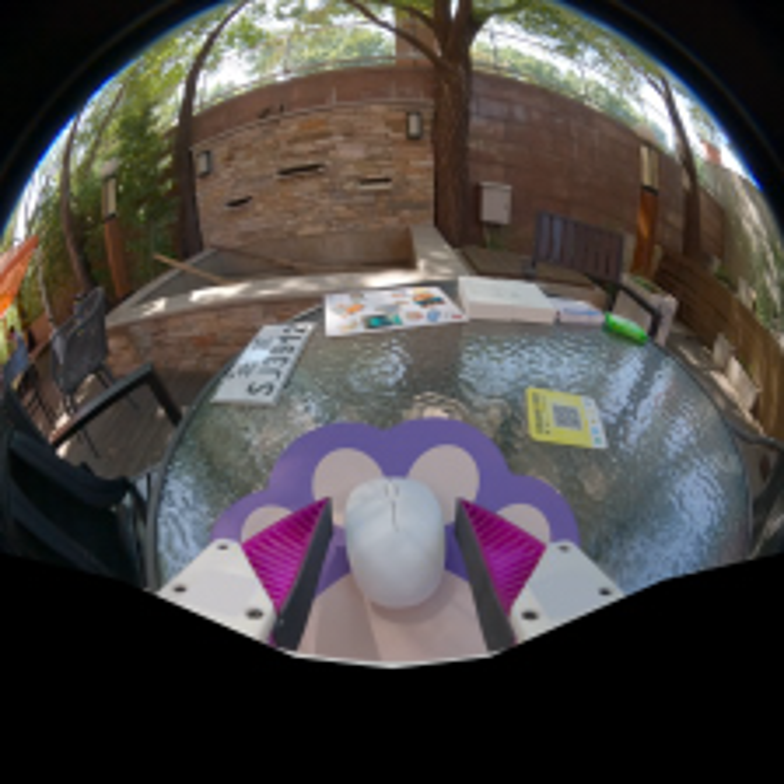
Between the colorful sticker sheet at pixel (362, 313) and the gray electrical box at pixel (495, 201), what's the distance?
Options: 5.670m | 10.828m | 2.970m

2.970m

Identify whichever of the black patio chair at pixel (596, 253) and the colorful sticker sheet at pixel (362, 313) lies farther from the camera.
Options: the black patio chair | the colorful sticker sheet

the black patio chair

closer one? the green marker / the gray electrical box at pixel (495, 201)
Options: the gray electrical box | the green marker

the green marker

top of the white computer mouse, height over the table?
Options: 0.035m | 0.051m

0.051m

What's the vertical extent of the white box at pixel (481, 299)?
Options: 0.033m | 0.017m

0.033m

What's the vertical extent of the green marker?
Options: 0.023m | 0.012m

0.023m

